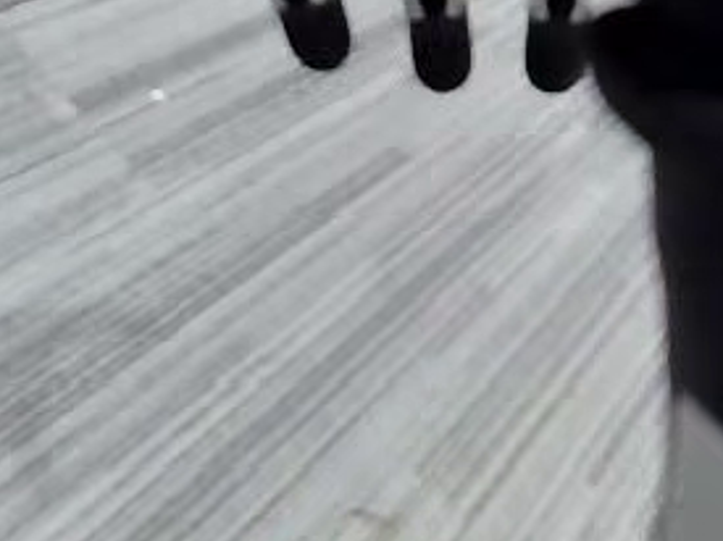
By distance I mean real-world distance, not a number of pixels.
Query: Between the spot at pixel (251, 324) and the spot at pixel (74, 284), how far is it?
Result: 10.6 cm or so.
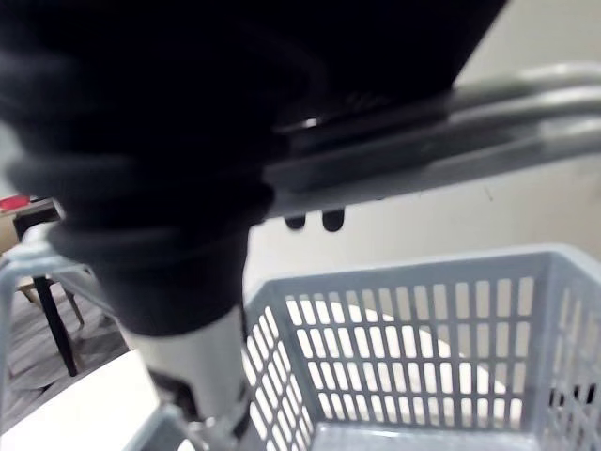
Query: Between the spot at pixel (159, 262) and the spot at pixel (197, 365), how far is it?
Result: 3.4 cm or so.
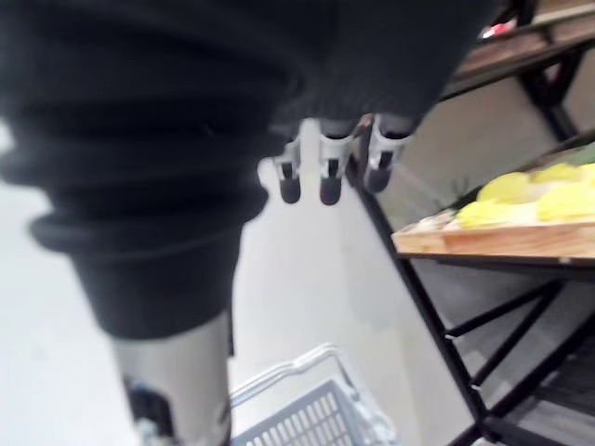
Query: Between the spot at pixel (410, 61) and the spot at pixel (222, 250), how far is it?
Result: 6.1 cm or so.
